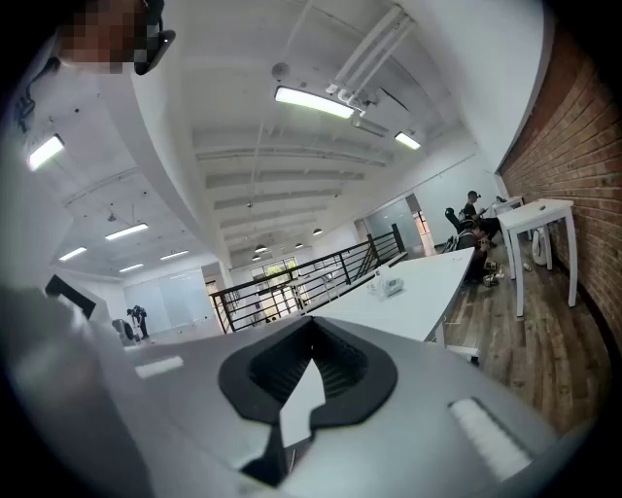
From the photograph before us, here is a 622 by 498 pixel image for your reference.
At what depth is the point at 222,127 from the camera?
1605mm

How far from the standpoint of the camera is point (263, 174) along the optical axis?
128.93 inches

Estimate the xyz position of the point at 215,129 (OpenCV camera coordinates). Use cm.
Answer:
(-145.7, -171.9, 158.0)

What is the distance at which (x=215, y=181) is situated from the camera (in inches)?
106.02

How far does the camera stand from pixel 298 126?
2.165 metres

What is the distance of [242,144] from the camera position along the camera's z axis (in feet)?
6.640

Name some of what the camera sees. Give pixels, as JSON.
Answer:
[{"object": "red brick wall", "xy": [572, 127]}]

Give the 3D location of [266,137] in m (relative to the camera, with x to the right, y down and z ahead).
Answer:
(-0.821, -1.894, 2.154)

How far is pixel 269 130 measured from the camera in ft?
6.672

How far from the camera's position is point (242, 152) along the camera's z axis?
2228 millimetres

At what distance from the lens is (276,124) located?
1948 mm
